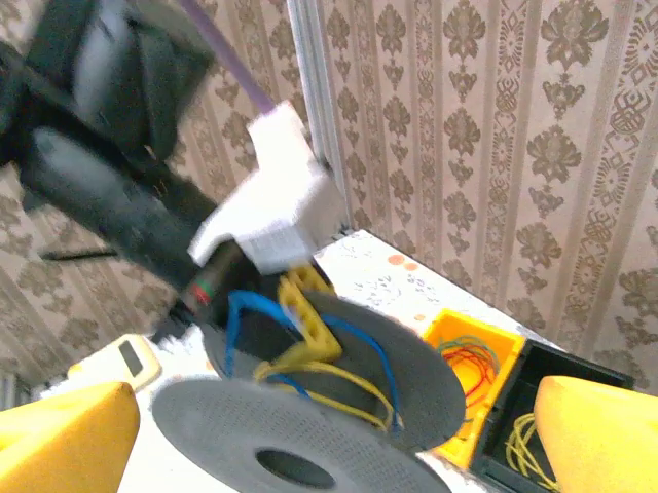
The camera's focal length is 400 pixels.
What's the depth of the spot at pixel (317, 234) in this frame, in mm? approx. 172 millimeters
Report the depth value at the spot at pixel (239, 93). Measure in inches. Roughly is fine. approx. 30 inches
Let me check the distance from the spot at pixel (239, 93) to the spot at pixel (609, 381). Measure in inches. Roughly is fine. approx. 29 inches
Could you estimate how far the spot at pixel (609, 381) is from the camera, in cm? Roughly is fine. approx. 47 centimeters
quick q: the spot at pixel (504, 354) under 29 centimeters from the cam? no
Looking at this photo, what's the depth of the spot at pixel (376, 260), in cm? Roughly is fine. approx. 85 centimeters
